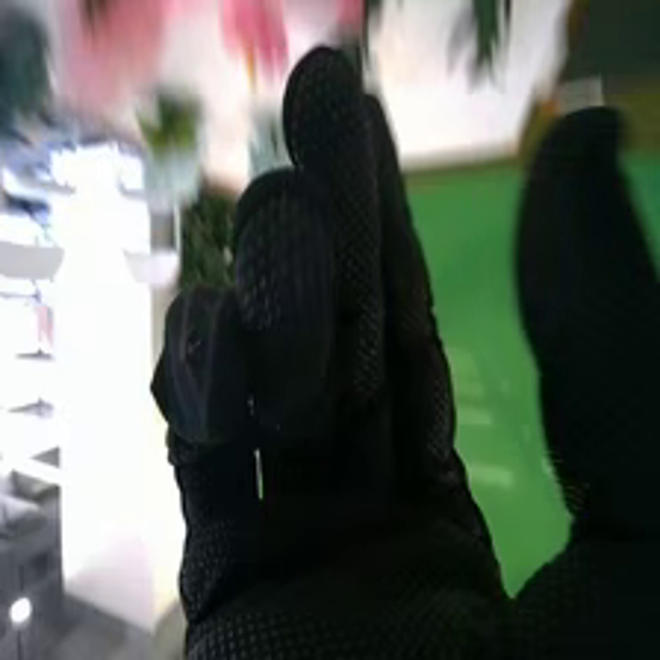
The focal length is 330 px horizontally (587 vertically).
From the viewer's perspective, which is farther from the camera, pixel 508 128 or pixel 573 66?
pixel 508 128

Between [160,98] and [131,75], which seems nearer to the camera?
[131,75]

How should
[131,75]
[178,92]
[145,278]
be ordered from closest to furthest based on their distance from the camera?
[131,75] → [178,92] → [145,278]

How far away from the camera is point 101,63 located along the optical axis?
0.411 ft

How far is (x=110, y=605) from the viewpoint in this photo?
2.65 metres

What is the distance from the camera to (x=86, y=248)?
8.465 feet

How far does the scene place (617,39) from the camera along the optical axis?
6.34 inches

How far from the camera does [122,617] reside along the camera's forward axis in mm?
2643

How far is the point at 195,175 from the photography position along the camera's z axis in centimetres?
22.6

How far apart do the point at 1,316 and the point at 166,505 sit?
6.579 ft

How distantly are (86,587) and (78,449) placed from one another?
64.7 cm

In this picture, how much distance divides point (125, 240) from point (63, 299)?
0.69 meters

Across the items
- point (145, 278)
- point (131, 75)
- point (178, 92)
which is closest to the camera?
point (131, 75)

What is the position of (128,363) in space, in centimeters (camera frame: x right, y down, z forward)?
(-157.6, 15.8, 254.3)

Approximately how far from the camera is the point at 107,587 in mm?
2654

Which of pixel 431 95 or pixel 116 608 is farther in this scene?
pixel 116 608

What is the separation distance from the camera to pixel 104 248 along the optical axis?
2546 millimetres

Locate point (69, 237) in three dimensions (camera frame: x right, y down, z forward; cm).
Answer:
(-208.8, -40.2, 260.8)

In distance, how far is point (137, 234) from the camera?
2.46 meters

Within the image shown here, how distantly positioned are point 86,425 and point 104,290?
645mm

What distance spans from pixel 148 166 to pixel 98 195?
9.536 ft

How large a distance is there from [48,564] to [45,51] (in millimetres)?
3948

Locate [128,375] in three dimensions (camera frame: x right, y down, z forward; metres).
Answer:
(-1.578, 0.209, 2.546)
